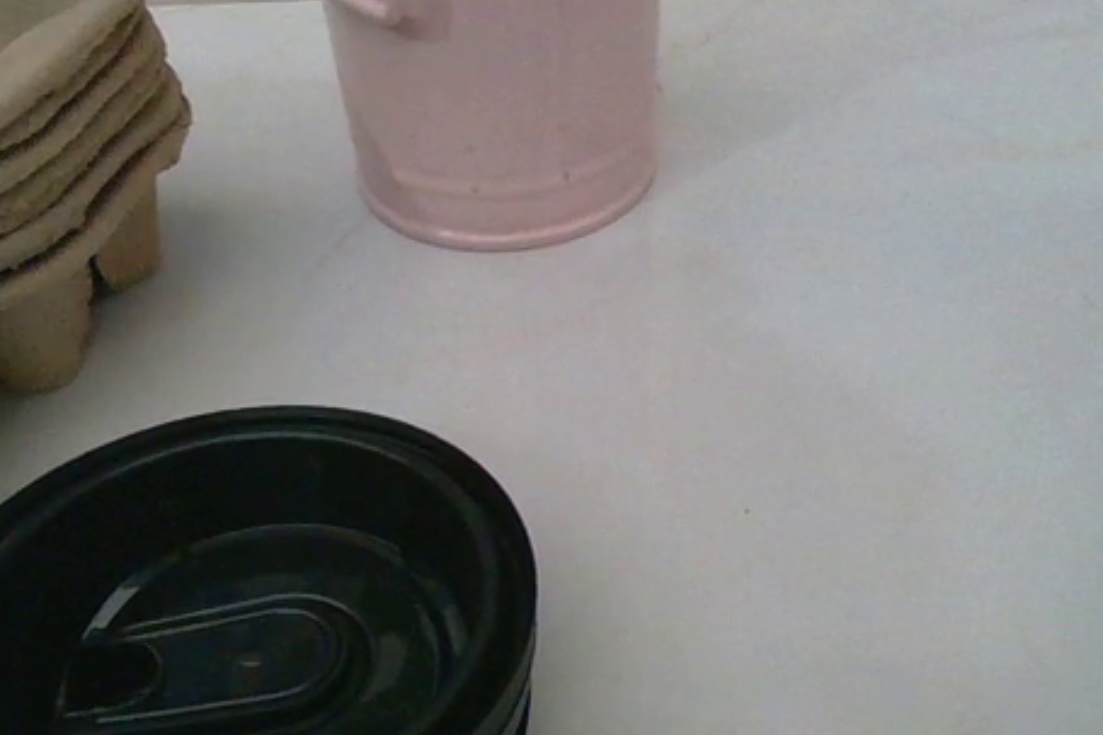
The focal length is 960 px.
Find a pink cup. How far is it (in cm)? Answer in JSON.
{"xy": [498, 8], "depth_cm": 21.7}
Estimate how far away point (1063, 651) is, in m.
0.18
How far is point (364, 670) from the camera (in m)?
0.15
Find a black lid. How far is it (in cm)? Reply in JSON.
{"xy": [265, 612], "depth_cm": 15.8}
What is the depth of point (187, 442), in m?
0.17
